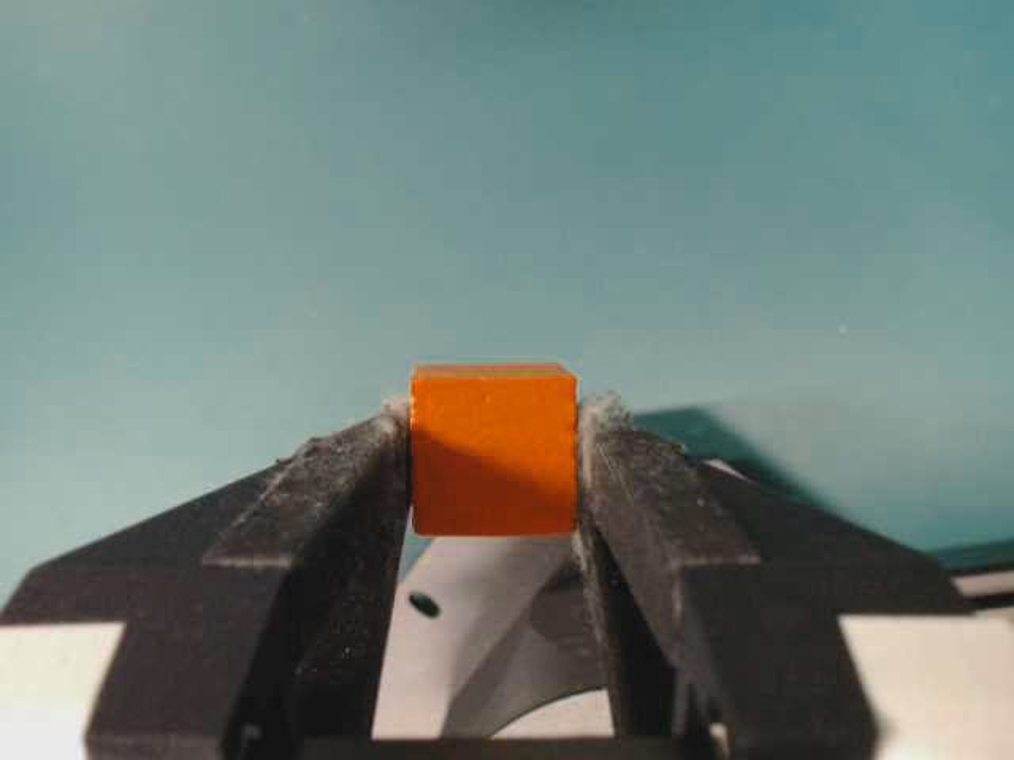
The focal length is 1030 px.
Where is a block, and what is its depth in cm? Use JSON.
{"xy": [495, 426], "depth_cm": 14.1}
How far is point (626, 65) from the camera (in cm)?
34.7
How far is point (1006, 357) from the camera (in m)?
0.349
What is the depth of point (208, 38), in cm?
35.7
